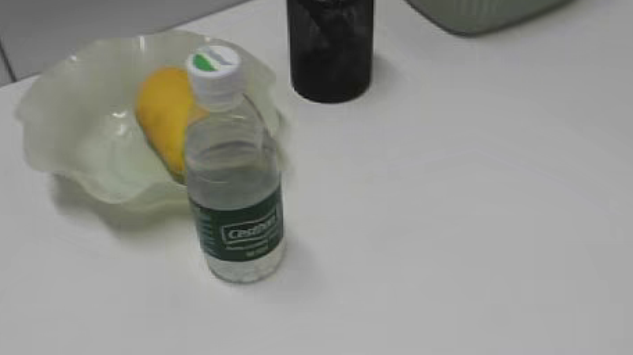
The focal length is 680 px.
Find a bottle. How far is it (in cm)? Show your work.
Location: (232, 174)
Edges: (185, 167), (275, 160)
Span in the image = sqrt((275 - 185)^2 + (167 - 160)^2) = 90 px
Physical span: about 5.7 cm
Distance from the camera = focal length * physical span / span in the image = 680 * 5.7 / 90 = 43.1 cm
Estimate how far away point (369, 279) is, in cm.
49.4
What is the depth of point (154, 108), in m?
0.567
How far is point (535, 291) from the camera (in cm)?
48.4
